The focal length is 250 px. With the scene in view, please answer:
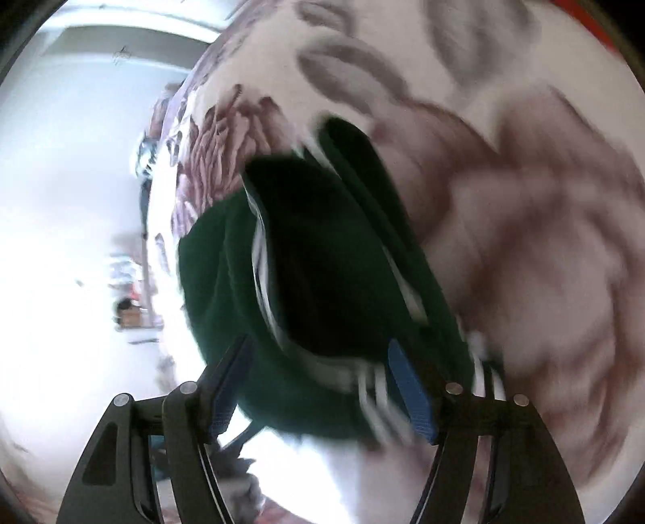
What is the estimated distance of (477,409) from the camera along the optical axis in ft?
0.204

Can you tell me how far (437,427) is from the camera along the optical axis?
60 mm

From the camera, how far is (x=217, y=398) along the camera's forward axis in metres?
0.073

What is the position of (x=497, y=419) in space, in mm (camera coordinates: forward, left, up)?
(56, -58, -48)

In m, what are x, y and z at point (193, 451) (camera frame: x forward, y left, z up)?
(0.049, 0.034, -0.048)

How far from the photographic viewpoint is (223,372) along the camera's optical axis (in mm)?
87

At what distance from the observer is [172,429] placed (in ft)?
0.180

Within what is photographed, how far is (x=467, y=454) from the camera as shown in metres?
0.047

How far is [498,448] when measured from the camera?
0.047 meters

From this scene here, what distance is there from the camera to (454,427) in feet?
0.187

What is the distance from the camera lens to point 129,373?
5.129 feet
